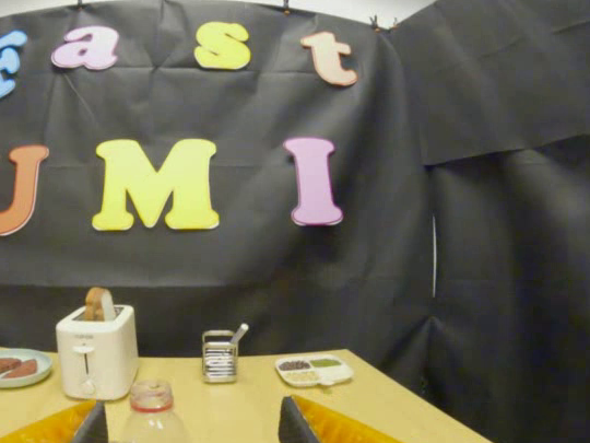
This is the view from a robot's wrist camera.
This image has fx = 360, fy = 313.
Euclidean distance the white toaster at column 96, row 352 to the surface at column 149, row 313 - 34.7 cm.
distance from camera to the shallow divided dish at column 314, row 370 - 69.8 cm.
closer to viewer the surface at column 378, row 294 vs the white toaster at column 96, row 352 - The white toaster at column 96, row 352.
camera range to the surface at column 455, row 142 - 107.5 cm.
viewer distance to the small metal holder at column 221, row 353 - 66.9 cm.
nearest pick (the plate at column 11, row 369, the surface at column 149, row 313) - The plate at column 11, row 369.
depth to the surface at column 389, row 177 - 115.1 cm.
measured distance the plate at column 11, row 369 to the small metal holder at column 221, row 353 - 46.6 cm.
